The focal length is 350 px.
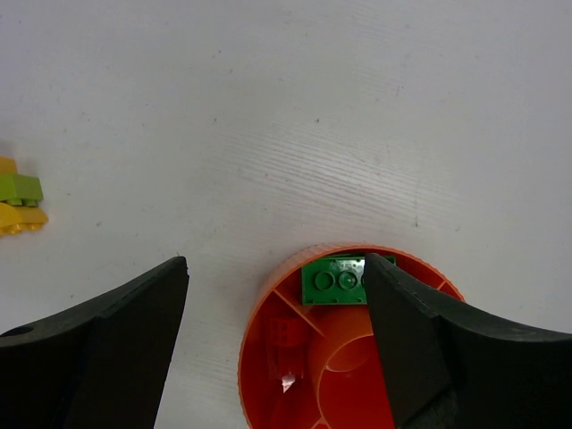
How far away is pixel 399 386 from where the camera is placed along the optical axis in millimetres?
103

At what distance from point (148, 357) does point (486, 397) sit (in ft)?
0.299

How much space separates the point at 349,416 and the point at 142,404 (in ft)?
0.467

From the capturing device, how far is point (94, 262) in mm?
293

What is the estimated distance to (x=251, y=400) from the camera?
0.208 m

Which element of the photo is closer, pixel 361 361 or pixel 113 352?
pixel 113 352

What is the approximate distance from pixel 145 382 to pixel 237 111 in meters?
0.241

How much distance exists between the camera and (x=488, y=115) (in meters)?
0.312

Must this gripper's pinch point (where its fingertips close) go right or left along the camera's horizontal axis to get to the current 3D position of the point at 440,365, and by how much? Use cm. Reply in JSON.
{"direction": "right", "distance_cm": 3.8}

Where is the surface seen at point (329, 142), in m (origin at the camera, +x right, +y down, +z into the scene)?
(0.036, -0.064, 0.304)

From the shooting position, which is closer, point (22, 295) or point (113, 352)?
point (113, 352)

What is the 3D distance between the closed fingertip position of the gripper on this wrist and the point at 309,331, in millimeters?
93

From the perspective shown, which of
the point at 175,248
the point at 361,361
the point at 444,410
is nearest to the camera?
the point at 444,410

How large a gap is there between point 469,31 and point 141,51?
28.9 centimetres

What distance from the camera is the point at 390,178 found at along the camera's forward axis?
0.307 meters

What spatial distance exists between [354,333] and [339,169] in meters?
0.156

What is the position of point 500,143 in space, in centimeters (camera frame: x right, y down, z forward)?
(19.0, -6.6, 31.3)

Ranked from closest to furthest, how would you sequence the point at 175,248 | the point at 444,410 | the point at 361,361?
the point at 444,410 < the point at 361,361 < the point at 175,248

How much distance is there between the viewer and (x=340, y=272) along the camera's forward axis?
241mm

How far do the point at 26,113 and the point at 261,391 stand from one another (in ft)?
0.952

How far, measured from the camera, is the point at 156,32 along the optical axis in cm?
29.8

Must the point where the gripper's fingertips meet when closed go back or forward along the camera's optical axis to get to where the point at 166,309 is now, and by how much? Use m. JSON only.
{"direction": "back", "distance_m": 0.027}

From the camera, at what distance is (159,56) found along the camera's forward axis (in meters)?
0.298

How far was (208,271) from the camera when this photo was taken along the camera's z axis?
29.7cm

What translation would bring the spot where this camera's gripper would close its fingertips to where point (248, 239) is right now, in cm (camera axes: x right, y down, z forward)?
(-2.8, -0.1, 15.0)

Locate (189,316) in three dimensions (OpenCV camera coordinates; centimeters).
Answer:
(-8.2, 8.4, 29.6)

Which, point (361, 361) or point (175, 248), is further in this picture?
point (175, 248)
